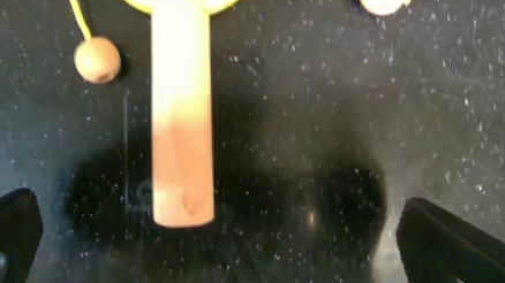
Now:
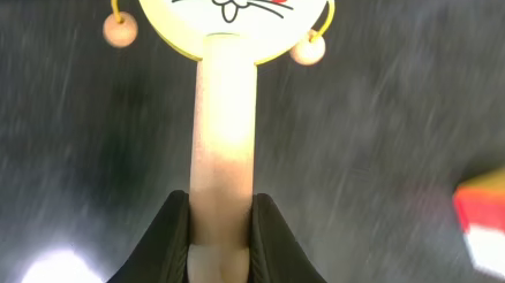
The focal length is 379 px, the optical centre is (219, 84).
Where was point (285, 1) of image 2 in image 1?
moved
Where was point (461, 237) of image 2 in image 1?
out of view
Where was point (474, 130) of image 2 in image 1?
out of view
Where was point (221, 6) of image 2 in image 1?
moved
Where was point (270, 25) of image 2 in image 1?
moved
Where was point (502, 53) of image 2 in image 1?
out of view
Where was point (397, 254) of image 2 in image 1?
out of view
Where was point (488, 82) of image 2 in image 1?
out of view
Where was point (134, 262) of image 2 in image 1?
on the gripper
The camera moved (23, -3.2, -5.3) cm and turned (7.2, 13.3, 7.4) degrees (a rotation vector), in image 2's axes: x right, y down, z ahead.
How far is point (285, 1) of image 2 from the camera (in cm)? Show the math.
Same point in image 1: it moved, so can't triangulate
Depth by eye ≈ 9.6 cm
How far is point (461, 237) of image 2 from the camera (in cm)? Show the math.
Same point in image 1: out of view, so can't triangulate
Depth by eye ≈ 25.1 cm
